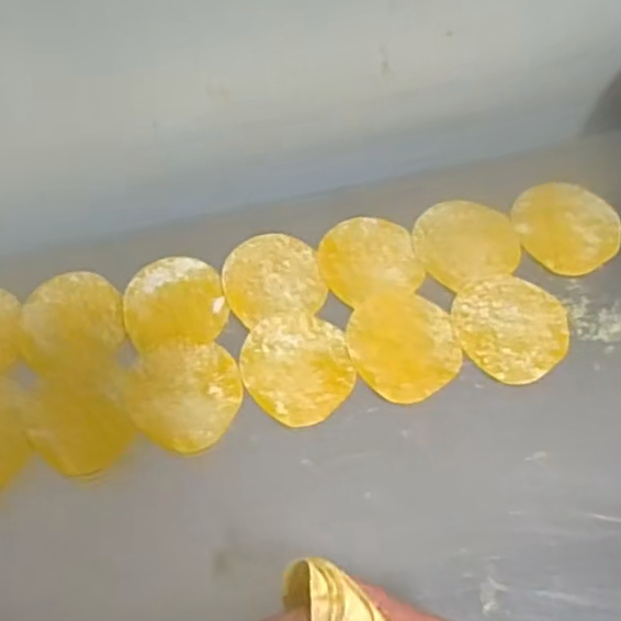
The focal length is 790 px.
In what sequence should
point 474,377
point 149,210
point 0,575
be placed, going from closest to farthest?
point 0,575
point 474,377
point 149,210

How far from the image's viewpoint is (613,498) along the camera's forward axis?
524 millimetres

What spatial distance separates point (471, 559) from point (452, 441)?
7.7 centimetres

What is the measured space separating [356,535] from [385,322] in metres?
0.157

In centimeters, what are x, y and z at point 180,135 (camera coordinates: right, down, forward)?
(-10.1, -13.6, 60.8)

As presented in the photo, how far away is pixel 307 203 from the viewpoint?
64.7cm

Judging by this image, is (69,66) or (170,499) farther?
(69,66)

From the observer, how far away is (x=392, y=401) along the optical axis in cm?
55.7

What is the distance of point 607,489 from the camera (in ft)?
1.729

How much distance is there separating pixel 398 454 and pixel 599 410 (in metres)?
0.140

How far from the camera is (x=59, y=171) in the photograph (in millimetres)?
626

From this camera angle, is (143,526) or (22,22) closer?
(143,526)

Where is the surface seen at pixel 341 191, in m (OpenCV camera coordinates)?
(0.025, -0.097, 0.647)

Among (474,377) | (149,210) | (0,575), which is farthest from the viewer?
(149,210)

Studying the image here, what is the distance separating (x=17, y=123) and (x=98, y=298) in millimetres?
157

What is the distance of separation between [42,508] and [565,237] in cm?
42.7

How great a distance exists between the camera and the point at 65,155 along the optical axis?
0.620 m

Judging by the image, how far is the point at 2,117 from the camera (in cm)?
61.5

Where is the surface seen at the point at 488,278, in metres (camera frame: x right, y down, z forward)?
(0.133, -0.025, 0.602)

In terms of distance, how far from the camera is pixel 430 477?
533 mm

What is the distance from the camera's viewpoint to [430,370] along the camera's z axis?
1.863 feet

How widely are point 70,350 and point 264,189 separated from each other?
19.8 centimetres
